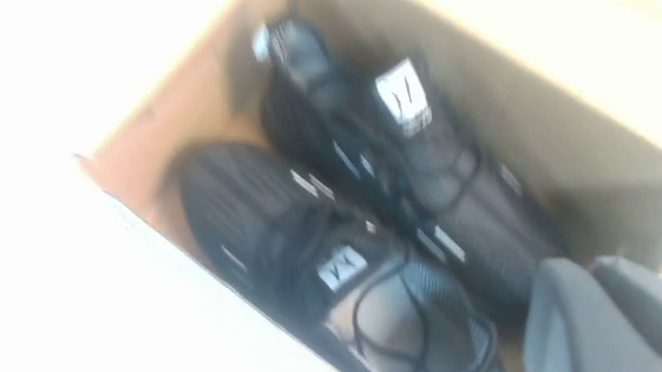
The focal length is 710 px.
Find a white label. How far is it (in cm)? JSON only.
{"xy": [346, 261], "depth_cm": 41.8}
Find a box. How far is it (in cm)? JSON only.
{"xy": [567, 78], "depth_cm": 43.4}
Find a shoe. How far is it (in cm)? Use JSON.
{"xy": [348, 287], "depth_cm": 41.0}
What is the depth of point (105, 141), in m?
0.442
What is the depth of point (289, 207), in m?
0.452
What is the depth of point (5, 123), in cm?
56.3
